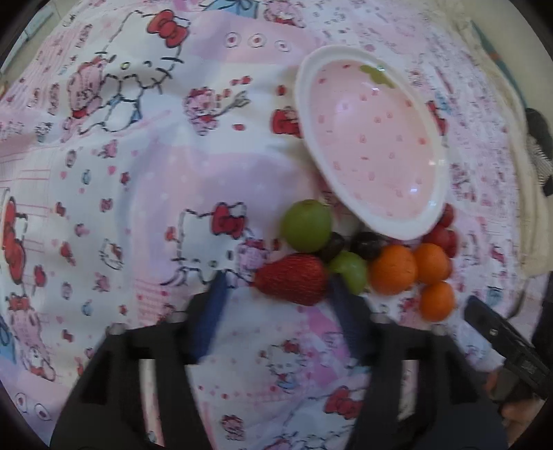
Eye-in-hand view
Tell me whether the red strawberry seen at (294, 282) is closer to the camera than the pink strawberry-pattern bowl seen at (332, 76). yes
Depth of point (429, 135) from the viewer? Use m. 0.196 meters
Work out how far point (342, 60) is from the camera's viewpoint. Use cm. 15.9 centimeters
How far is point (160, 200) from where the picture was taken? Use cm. 10.7 centimeters
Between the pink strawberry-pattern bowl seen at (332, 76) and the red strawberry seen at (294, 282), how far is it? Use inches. 7.2 inches
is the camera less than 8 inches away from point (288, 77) yes
